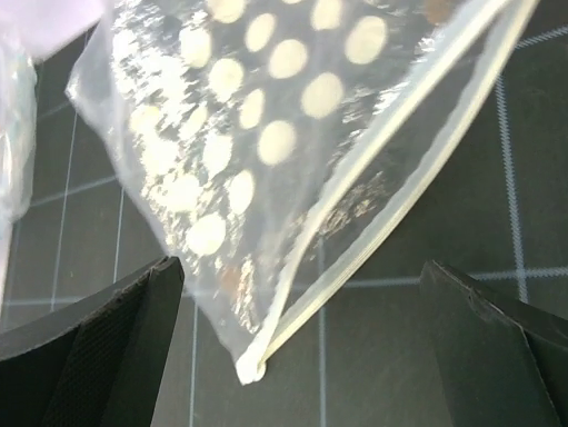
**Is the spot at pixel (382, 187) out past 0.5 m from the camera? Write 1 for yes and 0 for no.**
0

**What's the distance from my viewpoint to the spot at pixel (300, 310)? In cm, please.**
24.7 cm

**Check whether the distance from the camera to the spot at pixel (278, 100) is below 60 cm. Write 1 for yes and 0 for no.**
1

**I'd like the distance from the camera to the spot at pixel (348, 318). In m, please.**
0.229 m

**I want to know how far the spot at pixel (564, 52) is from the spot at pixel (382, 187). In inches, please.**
4.0 in

